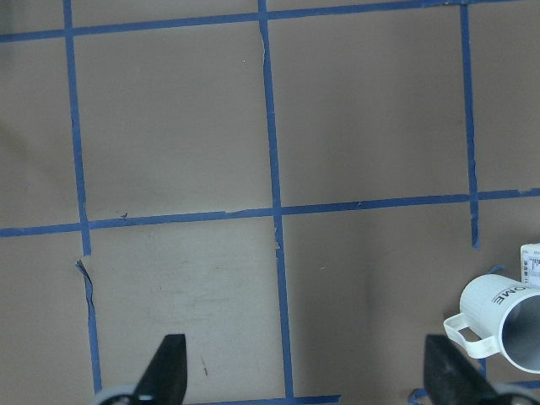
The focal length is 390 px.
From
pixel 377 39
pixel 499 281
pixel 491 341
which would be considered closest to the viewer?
pixel 491 341

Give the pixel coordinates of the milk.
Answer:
(531, 262)

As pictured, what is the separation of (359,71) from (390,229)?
19.8cm

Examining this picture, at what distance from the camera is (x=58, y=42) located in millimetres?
481

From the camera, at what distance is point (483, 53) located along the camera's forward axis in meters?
0.474

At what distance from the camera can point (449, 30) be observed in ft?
1.554

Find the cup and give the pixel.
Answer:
[506,321]

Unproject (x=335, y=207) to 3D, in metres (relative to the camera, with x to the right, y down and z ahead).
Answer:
(0.078, 0.004, 0.482)

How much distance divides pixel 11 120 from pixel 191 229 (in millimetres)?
263

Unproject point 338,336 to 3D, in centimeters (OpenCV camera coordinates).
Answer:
(8.3, 16.4, 48.7)

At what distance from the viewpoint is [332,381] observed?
489 mm

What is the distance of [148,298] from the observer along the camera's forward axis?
490mm

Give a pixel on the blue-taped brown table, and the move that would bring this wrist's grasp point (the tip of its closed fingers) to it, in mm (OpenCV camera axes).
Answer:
(169, 126), offset (-140, -154, 323)

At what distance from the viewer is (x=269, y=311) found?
0.488m

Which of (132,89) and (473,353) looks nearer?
(473,353)

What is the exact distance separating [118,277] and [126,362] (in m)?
0.108

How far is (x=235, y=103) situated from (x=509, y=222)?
36.6cm

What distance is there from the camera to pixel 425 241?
1.581 ft

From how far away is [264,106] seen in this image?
480 mm

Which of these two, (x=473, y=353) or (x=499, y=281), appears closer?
(x=473, y=353)
